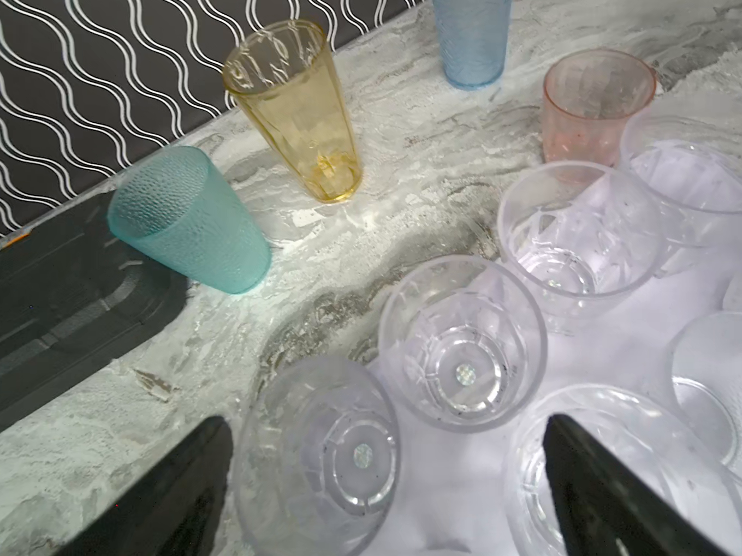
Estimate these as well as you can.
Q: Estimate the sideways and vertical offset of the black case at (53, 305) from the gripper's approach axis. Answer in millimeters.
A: left: 267, down: 95
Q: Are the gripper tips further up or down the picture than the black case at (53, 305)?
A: down
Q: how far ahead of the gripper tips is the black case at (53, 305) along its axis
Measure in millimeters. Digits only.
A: 172
